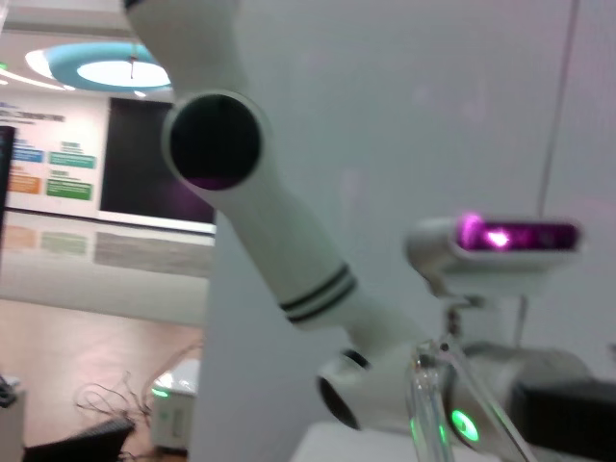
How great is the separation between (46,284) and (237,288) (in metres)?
3.07

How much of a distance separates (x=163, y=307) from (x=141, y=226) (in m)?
1.77

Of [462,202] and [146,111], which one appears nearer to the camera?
[462,202]

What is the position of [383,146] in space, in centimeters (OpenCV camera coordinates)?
(7.9, -9.8, 66.3)

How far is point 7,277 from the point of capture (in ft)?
11.30

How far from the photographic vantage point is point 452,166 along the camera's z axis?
2.133ft

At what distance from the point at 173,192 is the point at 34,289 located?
1689 mm

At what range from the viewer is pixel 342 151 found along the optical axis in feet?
2.21

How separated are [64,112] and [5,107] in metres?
0.46

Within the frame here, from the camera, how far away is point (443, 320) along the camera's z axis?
2.207ft

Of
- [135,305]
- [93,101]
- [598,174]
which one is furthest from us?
[93,101]

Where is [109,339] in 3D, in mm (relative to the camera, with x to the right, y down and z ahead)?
(-962, 499, 2752)

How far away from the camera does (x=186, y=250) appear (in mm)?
4650

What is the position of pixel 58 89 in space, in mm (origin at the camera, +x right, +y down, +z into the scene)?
(-1984, -1108, 4558)

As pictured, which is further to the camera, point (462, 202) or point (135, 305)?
point (135, 305)

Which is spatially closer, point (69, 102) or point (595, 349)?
point (595, 349)

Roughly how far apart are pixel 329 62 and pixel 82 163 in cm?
431.5

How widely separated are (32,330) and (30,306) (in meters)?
0.40

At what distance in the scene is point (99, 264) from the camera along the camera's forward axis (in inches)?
155.27

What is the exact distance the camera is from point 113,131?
15.714ft

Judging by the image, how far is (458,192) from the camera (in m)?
0.65

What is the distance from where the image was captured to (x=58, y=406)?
204.1cm

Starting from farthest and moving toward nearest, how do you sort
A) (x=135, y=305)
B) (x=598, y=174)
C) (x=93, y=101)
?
1. (x=93, y=101)
2. (x=135, y=305)
3. (x=598, y=174)
